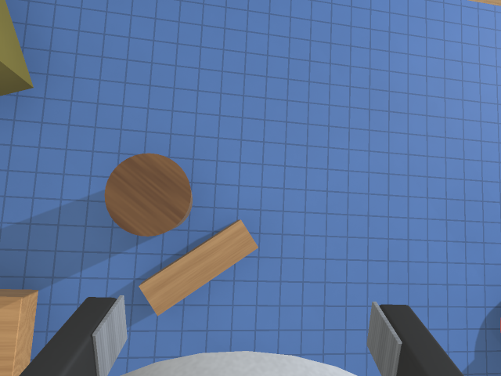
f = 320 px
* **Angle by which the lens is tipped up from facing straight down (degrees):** 11
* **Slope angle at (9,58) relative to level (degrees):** 90
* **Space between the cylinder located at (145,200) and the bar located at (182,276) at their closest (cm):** 2.2
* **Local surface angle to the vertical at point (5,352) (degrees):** 90
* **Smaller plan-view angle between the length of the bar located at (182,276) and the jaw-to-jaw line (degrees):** 34
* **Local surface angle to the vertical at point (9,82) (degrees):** 0
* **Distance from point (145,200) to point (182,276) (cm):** 7.8
